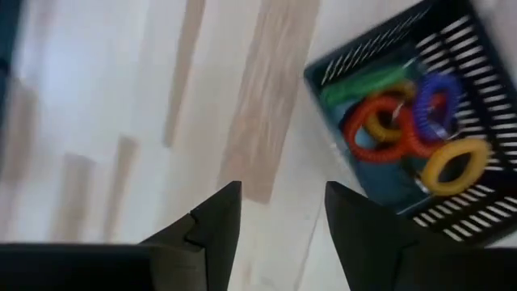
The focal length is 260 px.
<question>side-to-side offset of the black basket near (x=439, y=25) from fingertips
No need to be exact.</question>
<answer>11 cm right</answer>
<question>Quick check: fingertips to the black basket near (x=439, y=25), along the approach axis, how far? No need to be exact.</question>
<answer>approx. 10 cm</answer>
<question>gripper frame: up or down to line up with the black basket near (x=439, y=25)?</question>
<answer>up</answer>
